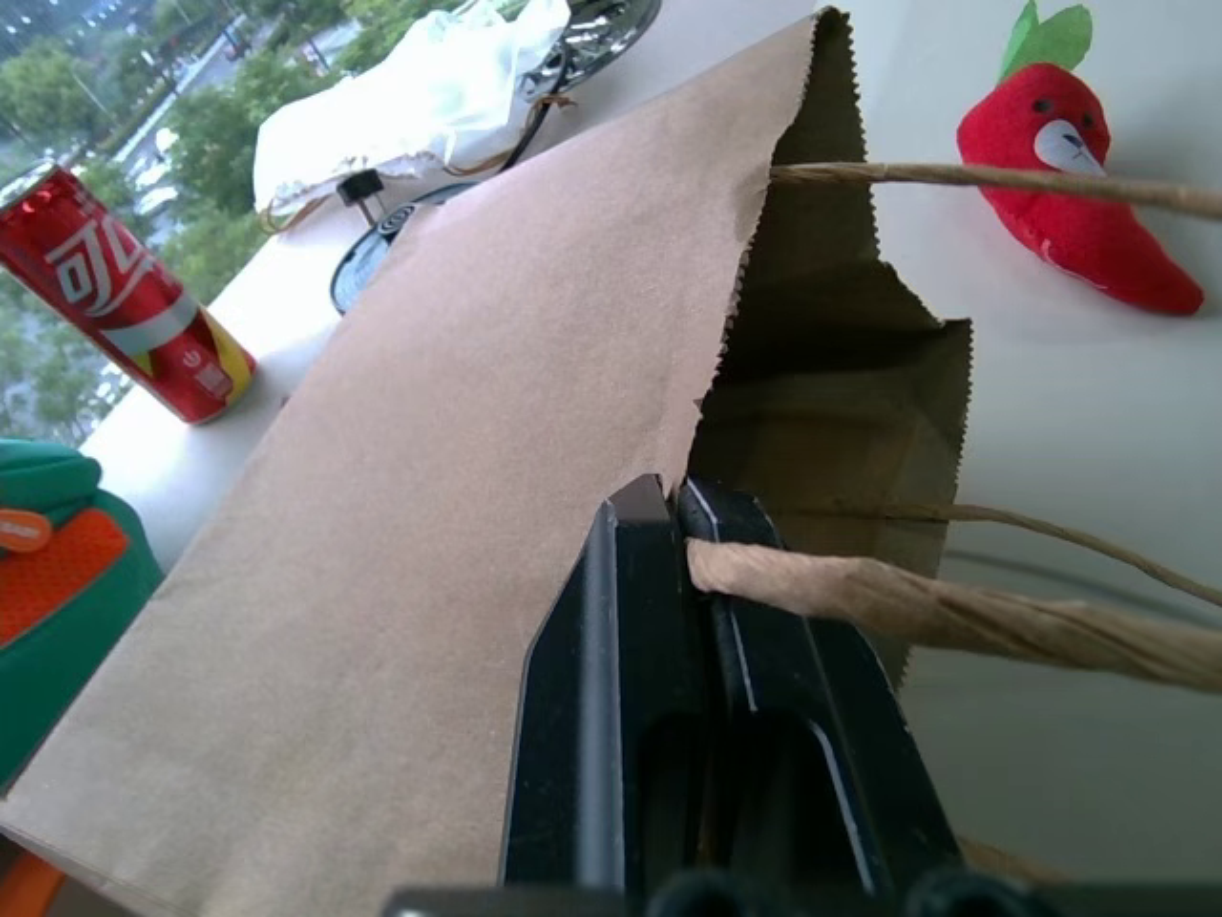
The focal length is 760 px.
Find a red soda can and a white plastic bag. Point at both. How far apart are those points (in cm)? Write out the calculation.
Red soda can: at (65, 247), depth ~ 36.5 cm
White plastic bag: at (426, 109), depth ~ 49.5 cm
Difference across the image ~ 19.5 cm
Depth difference = 49.5 - 36.5 = 13.0 cm
Distance = sqrt(difference across the image**2 + depth difference**2) = sqrt(19.5**2 + 13.0**2) = 23.4 cm
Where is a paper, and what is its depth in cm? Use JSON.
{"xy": [291, 744], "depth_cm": 12.9}
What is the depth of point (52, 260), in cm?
36.3
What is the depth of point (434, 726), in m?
0.11
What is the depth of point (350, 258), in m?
0.47
